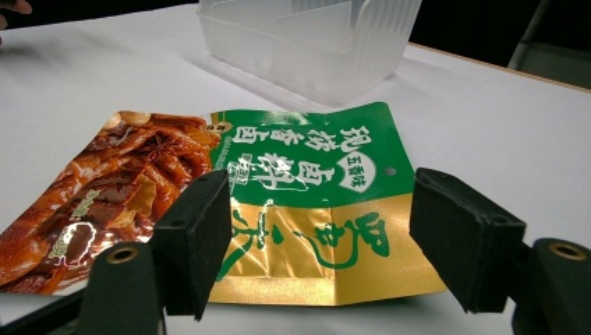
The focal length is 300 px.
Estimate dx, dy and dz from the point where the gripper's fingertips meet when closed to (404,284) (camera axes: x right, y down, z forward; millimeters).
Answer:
(40, 43, 20)

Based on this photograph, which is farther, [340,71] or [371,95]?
[371,95]

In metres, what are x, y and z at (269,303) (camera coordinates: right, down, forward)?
(-0.011, 0.061, 0.136)

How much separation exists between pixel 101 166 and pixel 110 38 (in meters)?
0.34

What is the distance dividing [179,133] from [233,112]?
0.05m

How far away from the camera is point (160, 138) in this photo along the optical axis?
0.717ft

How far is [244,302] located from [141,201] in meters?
0.08

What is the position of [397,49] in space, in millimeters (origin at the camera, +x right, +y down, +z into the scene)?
(108, -123, 313)

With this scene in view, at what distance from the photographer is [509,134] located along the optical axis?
258mm

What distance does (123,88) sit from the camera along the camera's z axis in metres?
0.32

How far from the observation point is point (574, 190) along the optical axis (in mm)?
205

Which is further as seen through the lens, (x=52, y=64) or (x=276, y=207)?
(x=52, y=64)

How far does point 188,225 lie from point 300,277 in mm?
89

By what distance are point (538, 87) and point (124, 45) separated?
520 mm

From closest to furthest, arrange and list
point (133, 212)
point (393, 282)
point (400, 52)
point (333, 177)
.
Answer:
point (393, 282), point (133, 212), point (333, 177), point (400, 52)

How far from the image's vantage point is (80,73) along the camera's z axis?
344 millimetres

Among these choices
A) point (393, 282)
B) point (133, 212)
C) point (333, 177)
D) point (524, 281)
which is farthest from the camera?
point (333, 177)

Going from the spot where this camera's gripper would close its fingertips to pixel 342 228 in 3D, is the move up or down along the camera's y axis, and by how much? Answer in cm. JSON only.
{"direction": "down", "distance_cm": 2.4}

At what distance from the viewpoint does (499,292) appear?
70mm

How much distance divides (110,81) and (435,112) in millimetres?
340

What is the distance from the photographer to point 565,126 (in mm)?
270

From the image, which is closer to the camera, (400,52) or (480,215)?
(480,215)

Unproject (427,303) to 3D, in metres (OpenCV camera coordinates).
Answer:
(0.062, 0.063, 0.141)

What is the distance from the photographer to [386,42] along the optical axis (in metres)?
0.29

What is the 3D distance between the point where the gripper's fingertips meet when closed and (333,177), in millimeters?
80

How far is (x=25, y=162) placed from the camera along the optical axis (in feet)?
0.72

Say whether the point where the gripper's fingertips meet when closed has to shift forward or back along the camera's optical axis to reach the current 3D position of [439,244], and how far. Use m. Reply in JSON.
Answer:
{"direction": "back", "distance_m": 0.028}
